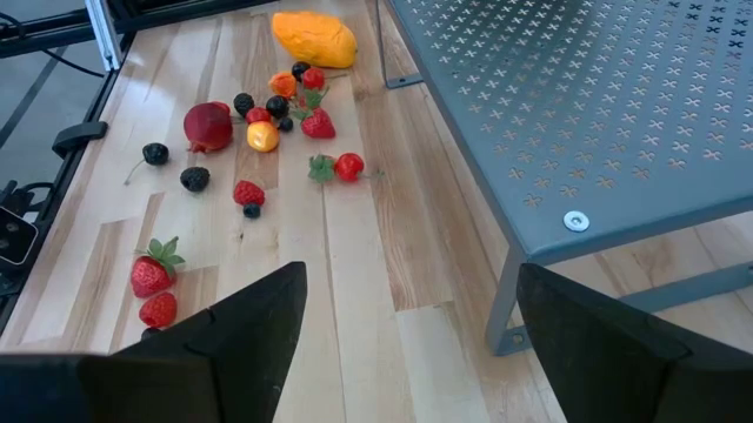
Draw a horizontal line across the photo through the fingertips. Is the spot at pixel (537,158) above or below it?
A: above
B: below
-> A
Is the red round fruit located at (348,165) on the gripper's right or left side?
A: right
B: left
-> B
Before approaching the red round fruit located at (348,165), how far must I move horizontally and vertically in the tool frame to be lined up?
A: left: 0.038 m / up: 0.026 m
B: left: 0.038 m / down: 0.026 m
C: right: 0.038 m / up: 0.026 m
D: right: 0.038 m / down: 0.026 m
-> B
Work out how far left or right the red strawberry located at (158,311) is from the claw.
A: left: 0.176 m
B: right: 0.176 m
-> A
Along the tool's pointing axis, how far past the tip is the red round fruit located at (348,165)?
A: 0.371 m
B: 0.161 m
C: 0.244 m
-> C
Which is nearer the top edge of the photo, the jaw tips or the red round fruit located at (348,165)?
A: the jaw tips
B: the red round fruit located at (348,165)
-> B
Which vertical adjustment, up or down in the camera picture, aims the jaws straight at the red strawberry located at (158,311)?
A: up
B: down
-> B
